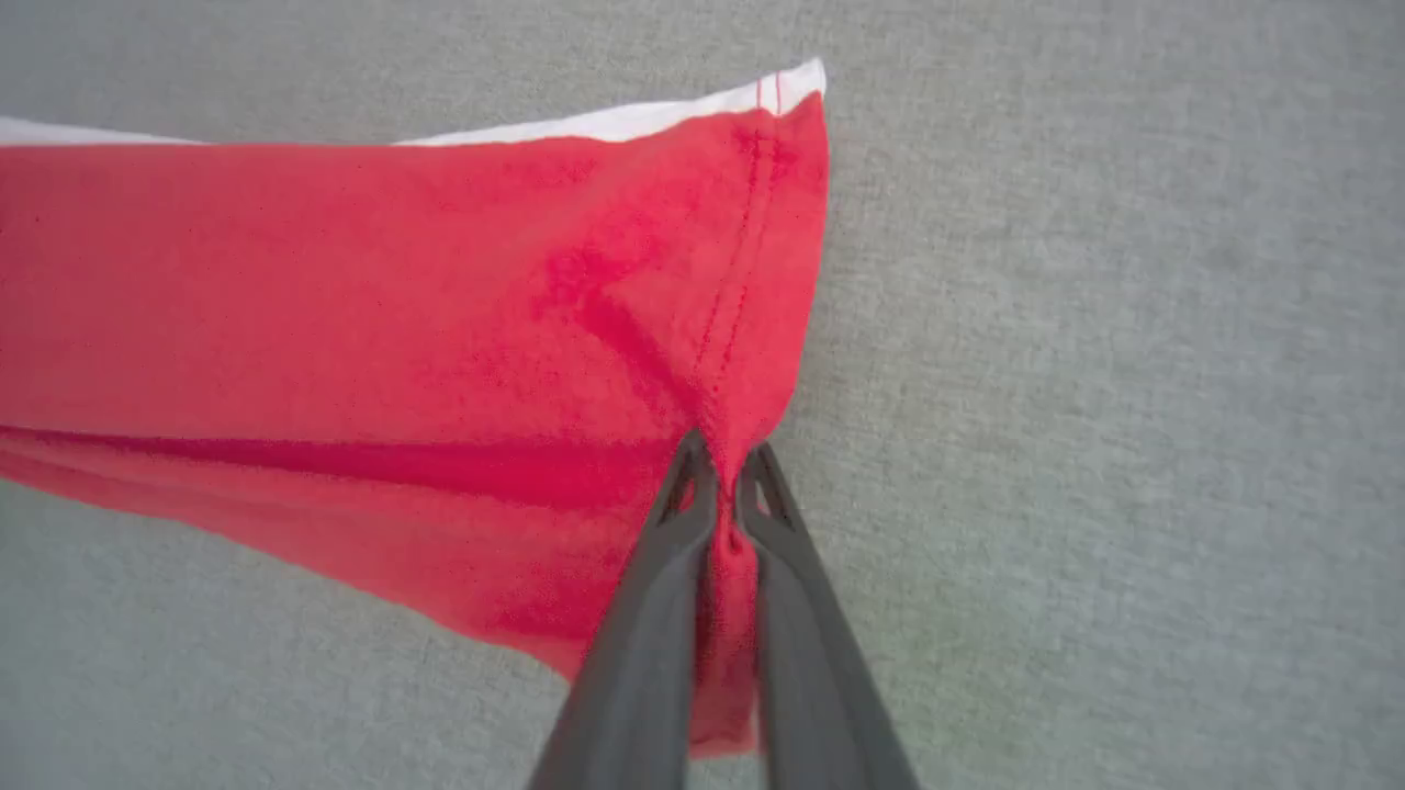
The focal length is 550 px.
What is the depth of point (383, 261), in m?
0.157
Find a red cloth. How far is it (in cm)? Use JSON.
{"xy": [373, 354], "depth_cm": 15.0}
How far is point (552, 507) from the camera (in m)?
0.137
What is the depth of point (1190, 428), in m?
0.115
